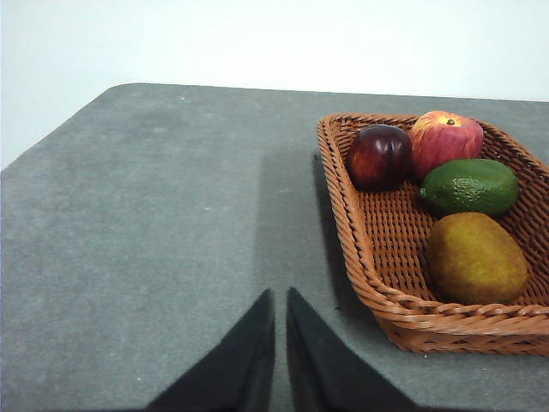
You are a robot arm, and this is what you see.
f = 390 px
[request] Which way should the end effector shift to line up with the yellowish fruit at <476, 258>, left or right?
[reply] right
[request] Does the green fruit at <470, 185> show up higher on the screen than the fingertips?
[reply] yes
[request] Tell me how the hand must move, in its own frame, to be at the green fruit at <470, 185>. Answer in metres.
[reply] right: 0.157 metres / down: 0.027 metres / forward: 0.206 metres
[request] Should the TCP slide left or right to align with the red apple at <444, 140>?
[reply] right
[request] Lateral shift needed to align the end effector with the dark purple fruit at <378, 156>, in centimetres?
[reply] right: 9.0 centimetres
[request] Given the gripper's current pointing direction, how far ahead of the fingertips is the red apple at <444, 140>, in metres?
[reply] roughly 0.258 metres
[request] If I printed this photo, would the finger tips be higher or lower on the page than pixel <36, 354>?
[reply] higher
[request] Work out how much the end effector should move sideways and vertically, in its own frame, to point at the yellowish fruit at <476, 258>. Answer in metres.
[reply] right: 0.126 metres / down: 0.050 metres
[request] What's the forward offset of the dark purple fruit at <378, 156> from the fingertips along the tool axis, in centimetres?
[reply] roughly 25.2 centimetres
